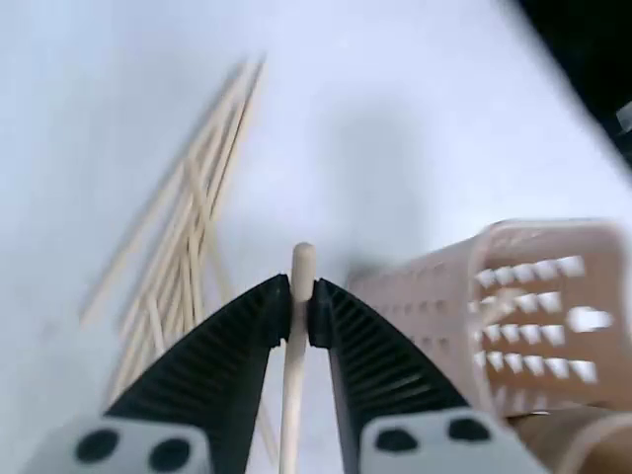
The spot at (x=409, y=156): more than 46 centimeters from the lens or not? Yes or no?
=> No.
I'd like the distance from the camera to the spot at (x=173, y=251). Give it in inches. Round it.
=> Approximately 11 inches.
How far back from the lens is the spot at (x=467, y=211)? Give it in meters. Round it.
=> Approximately 0.32 meters.
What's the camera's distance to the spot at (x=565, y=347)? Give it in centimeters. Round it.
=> Approximately 21 centimeters.
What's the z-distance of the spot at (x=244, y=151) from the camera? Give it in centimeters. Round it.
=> Approximately 29 centimeters.
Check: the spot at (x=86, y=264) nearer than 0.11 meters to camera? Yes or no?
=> No.
